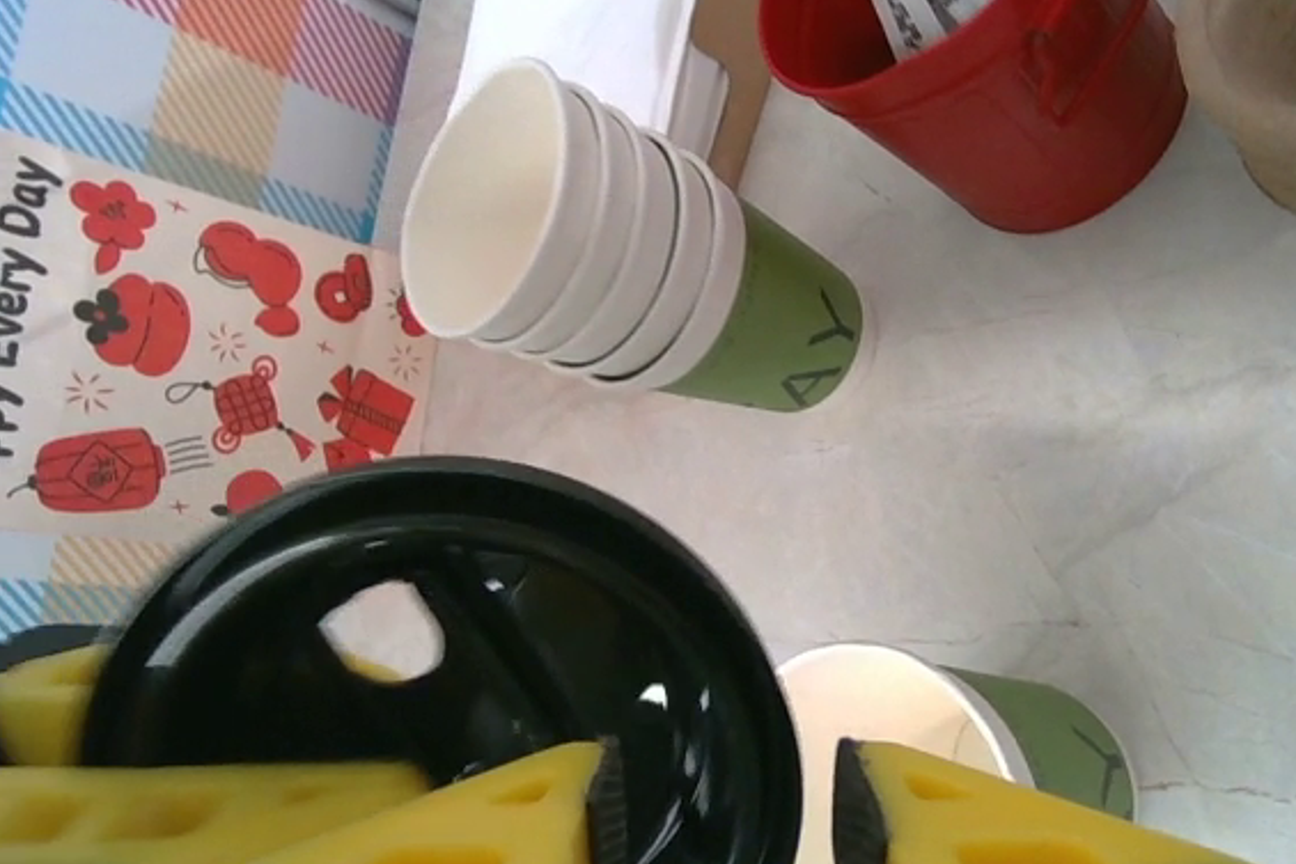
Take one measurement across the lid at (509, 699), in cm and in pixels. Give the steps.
Actual span ~ 8.3 cm
Edge pixels: (184, 559), (799, 825)
Span in pixels = sqrt((799 - 184)**2 + (825 - 559)**2) = 670 px
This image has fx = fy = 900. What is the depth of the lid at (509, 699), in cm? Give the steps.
Depth = focal length * actual span / span in pixels = 900 * 8.3 / 670 = 11.1 cm
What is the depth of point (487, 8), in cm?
53.9
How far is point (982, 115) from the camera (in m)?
0.262
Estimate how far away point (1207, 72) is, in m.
0.198
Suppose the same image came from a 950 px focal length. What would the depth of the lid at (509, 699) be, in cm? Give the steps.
Depth = focal length * actual span / span in pixels = 950 * 8.3 / 670 = 11.8 cm
